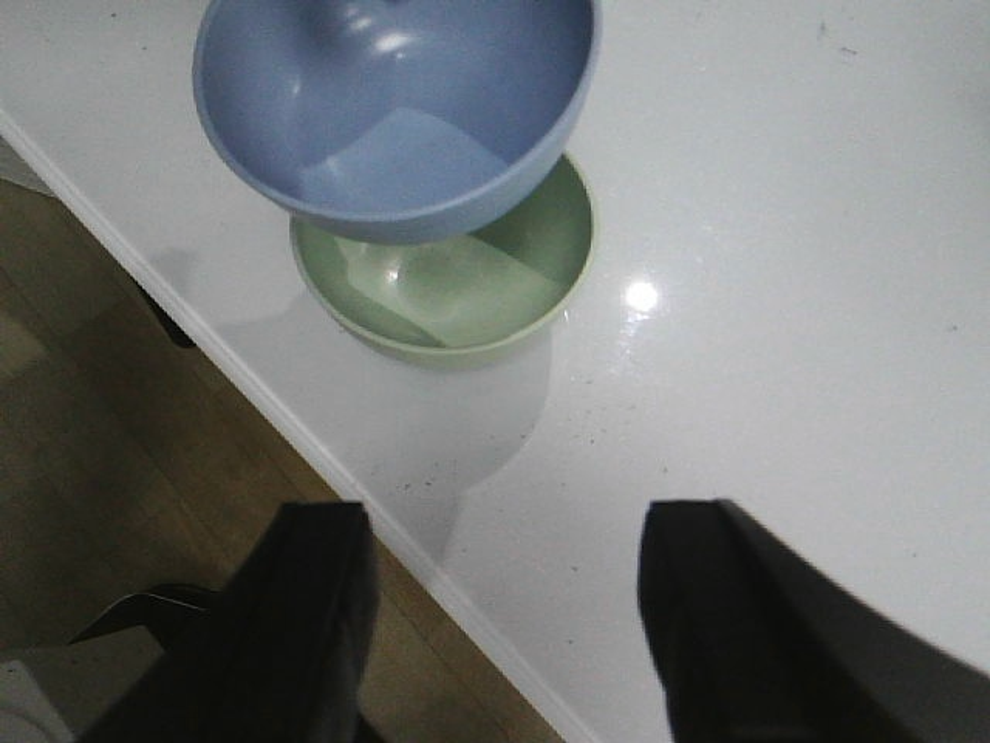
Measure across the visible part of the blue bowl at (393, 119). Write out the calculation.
True span ≈ 12.2 cm
Edge pixels: (201, 121), (574, 121)
Span in pixels = 574 - 201 = 373 px
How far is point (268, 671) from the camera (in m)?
0.076
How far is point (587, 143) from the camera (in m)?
0.434
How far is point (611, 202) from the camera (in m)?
0.415
